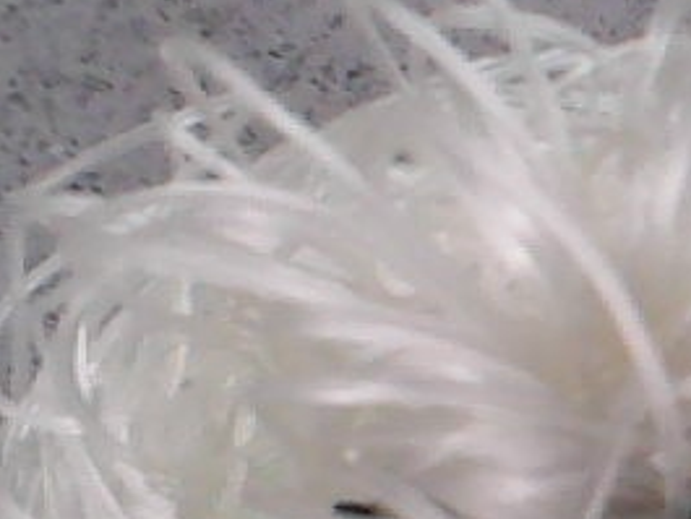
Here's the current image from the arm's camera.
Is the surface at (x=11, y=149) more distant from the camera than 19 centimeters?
yes

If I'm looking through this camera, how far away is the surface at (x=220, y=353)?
13.8 centimeters

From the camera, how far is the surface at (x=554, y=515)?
10.5 centimeters

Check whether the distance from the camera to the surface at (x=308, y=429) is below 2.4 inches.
no

